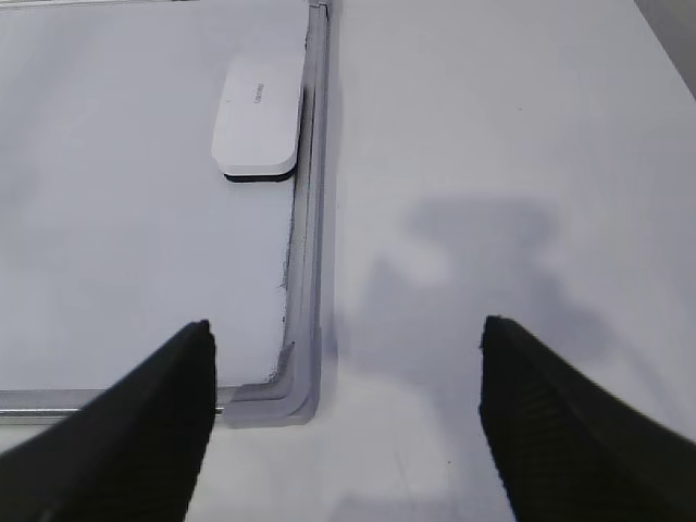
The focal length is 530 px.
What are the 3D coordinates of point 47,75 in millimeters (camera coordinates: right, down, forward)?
(-277, -151, 492)

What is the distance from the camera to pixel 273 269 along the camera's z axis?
1.177 feet

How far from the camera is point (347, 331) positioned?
1.101ft

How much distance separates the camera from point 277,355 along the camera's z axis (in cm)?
31.9

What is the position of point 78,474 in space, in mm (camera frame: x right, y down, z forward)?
(-33, 29, 66)

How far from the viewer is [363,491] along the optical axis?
283 mm

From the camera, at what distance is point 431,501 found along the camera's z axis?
27.8 cm

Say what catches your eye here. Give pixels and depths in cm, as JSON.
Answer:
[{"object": "blackboard", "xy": [310, 218], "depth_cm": 37.7}]

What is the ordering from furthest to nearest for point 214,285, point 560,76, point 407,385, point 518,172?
point 560,76
point 518,172
point 214,285
point 407,385

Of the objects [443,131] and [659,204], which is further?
[443,131]

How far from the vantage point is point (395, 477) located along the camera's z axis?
0.937 ft

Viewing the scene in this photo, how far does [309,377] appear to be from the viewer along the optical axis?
0.301 metres

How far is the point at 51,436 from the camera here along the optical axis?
0.249ft

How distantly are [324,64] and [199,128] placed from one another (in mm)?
130

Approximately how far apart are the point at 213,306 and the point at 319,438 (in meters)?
0.108

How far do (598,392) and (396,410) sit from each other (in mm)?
231

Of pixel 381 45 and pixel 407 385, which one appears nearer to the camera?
pixel 407 385

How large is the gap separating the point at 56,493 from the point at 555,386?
0.073 m
